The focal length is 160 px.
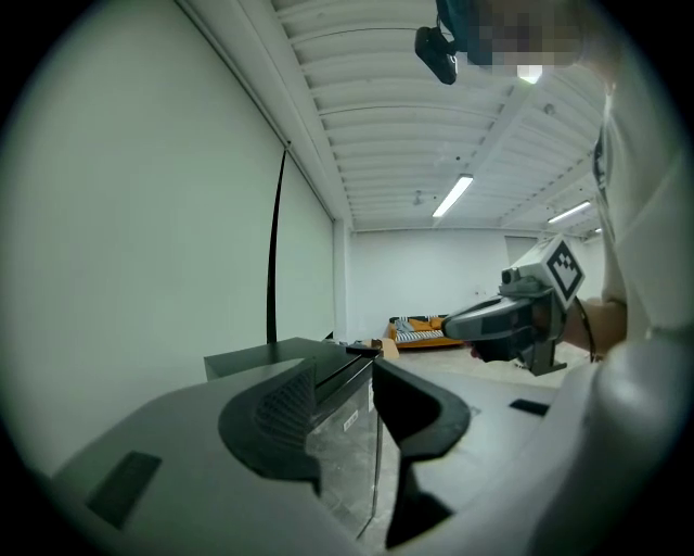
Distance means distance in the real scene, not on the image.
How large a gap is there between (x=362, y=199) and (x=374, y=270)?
169.3cm

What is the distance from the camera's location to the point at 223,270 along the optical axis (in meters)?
0.722

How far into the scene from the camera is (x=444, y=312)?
3.570m

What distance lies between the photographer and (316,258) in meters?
2.087

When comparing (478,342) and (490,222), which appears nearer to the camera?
(478,342)

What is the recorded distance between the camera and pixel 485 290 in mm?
3434

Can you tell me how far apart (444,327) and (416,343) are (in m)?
3.391

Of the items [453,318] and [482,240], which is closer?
[453,318]

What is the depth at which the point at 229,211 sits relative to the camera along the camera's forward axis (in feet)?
2.424

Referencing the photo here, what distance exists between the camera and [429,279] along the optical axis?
3694 mm

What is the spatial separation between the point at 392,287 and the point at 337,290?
154.2 cm

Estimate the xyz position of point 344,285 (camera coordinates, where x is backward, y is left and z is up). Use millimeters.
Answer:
(-2892, 36, -103)

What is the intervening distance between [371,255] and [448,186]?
2230 millimetres

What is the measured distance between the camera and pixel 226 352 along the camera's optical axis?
69.2 cm

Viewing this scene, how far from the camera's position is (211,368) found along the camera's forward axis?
317mm

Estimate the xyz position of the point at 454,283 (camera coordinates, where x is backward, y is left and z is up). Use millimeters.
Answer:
(-3586, -2651, -115)

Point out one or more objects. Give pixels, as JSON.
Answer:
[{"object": "fridge", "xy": [348, 428]}]

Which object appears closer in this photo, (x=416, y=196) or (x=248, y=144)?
(x=248, y=144)
